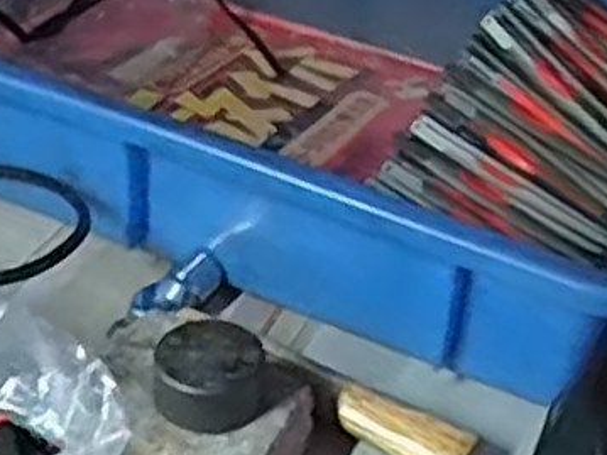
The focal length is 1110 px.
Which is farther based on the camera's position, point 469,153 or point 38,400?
point 469,153

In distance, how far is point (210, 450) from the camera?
14.77 inches

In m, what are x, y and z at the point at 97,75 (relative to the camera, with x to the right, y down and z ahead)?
(-0.118, -0.087, 0.641)

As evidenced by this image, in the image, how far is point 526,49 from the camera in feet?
1.758

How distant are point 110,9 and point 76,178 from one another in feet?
0.822

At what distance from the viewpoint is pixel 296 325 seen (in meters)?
0.482

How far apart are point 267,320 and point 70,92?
0.128 m

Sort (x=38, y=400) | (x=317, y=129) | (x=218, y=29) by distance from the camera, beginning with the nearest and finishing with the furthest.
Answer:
(x=38, y=400) → (x=317, y=129) → (x=218, y=29)

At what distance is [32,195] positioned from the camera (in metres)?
0.521

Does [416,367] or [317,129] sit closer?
[416,367]

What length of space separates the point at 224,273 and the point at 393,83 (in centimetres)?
23.7

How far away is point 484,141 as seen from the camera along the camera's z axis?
50.4 cm

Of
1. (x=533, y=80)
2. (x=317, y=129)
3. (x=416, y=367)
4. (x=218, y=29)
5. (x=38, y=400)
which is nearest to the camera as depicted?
(x=38, y=400)

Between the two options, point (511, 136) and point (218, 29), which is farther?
point (218, 29)

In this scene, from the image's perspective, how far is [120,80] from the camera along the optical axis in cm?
64.1

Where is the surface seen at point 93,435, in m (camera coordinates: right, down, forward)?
(-0.069, 0.069, 0.370)

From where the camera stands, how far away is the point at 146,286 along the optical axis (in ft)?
1.622

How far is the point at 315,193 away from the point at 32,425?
0.445 ft

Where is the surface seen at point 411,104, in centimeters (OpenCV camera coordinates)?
(6.4, -7.2, 65.1)

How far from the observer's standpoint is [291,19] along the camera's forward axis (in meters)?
0.740

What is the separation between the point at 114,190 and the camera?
48.9cm

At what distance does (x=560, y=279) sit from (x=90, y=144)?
8.23 inches

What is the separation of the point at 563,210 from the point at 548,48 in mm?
94
